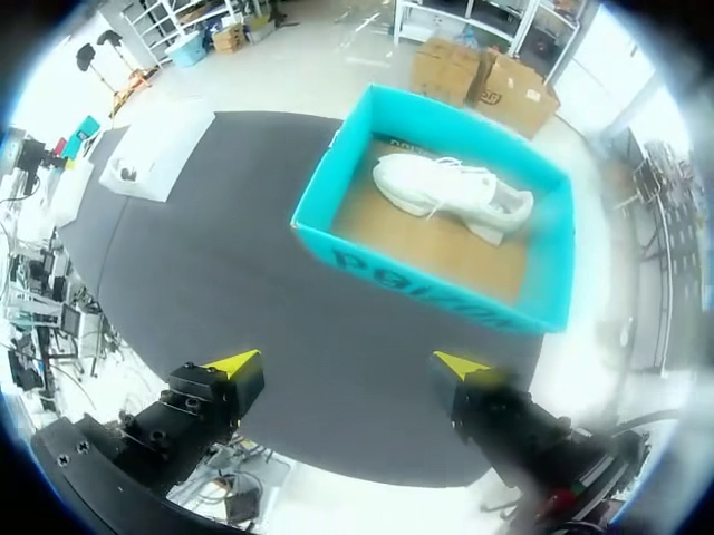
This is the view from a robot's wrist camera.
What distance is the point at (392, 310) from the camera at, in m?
Maybe 0.391 metres.
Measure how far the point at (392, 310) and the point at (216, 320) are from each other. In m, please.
Roughly 0.331 metres in a straight line.
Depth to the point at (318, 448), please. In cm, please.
Approximately 34.8 centimetres.
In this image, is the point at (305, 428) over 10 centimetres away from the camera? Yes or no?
Yes.
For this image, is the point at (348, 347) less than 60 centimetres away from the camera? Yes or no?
Yes.
